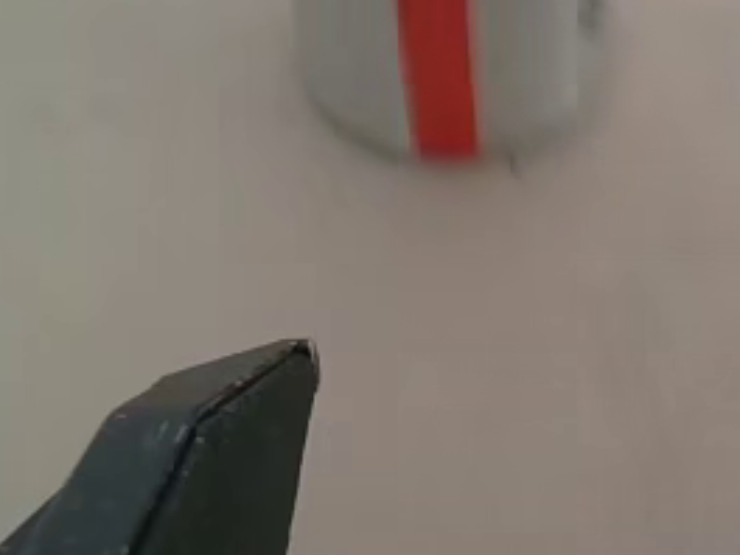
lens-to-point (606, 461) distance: 5.7 inches.
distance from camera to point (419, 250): 6.7 inches.
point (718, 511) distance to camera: 5.5 inches.
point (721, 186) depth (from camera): 6.7 inches.
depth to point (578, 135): 7.1 inches.
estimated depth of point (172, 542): 2.8 inches.
